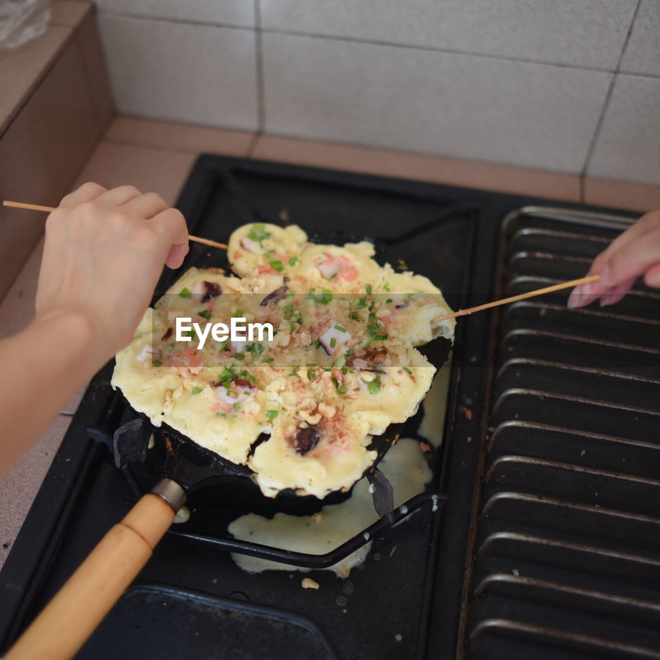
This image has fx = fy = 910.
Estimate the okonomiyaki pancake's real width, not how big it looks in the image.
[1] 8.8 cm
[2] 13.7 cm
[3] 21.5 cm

3

